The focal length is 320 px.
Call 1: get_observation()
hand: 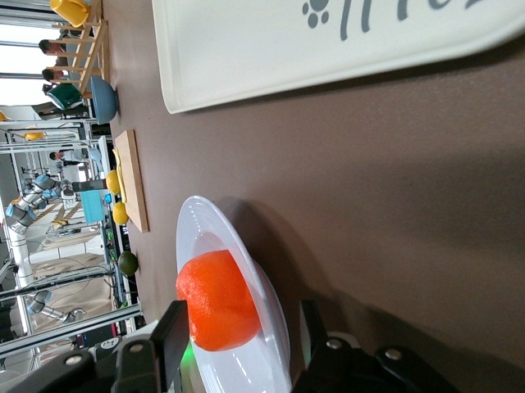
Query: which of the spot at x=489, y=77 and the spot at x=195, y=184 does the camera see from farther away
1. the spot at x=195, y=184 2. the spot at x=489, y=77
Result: 1
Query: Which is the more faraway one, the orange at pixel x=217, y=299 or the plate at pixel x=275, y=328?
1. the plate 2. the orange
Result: 2
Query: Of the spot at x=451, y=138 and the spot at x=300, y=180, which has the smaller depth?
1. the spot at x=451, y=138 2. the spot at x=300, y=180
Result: 1
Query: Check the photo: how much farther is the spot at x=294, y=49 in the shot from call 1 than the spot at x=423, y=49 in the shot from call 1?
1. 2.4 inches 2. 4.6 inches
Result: 1
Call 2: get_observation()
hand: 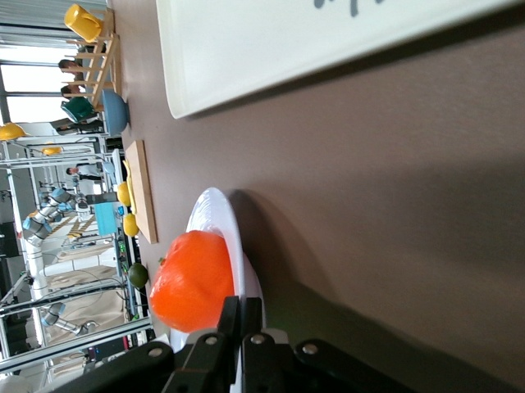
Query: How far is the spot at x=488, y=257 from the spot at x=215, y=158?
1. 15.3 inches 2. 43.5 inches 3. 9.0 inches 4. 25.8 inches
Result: 3
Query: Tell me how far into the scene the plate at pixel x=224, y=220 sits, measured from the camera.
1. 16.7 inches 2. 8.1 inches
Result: 2
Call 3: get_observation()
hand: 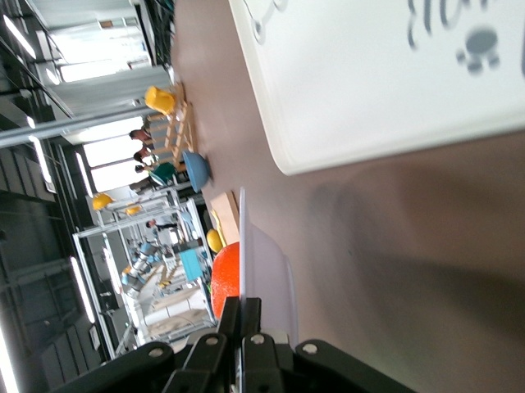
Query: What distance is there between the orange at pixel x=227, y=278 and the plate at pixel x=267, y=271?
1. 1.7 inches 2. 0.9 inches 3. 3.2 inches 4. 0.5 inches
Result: 1
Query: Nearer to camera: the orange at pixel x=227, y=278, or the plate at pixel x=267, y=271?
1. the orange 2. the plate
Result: 2
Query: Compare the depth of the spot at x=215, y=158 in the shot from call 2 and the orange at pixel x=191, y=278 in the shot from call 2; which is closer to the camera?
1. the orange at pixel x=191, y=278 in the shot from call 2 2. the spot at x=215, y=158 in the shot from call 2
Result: 1
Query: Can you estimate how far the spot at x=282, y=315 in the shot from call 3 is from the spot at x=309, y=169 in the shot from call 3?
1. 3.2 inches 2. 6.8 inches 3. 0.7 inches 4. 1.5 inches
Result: 2
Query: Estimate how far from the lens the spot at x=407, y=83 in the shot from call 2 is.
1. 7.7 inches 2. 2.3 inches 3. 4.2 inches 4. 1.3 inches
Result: 3
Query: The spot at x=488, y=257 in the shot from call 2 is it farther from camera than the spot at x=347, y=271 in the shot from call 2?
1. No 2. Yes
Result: 1
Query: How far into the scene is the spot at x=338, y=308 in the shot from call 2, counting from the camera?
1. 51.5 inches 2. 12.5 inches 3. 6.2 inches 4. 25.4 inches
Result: 3
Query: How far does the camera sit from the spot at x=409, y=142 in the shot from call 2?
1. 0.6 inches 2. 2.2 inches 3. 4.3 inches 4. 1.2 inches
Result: 3
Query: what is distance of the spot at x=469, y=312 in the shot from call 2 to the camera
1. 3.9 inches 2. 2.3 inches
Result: 1
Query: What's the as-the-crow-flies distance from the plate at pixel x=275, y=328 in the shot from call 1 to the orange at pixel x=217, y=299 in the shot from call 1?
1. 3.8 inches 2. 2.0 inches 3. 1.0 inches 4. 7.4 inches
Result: 2
